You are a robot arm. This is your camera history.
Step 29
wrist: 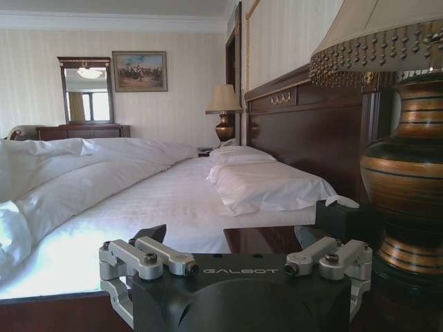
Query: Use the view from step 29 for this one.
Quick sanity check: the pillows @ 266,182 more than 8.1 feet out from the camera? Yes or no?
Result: no
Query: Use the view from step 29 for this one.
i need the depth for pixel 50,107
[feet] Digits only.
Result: 13.2
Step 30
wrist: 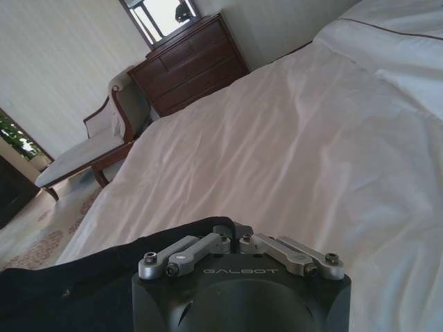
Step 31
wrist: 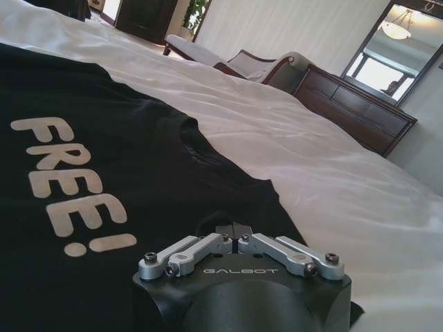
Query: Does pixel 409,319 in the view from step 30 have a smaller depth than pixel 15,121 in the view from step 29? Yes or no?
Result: yes
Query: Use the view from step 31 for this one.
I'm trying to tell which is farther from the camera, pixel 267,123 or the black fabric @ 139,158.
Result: pixel 267,123
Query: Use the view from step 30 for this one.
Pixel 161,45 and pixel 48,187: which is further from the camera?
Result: pixel 48,187
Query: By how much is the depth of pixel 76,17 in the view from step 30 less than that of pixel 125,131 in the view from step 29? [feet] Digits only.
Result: 3.2
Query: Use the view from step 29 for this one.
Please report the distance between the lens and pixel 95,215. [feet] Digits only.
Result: 3.3
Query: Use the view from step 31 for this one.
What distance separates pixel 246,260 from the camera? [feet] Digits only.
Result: 0.4
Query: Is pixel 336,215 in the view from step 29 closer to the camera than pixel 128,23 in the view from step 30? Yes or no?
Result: yes
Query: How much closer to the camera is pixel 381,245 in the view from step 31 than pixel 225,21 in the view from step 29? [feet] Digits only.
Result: 12.0
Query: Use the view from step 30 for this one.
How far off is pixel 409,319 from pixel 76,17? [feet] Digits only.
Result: 12.3
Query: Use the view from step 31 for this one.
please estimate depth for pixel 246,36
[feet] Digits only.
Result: 12.3
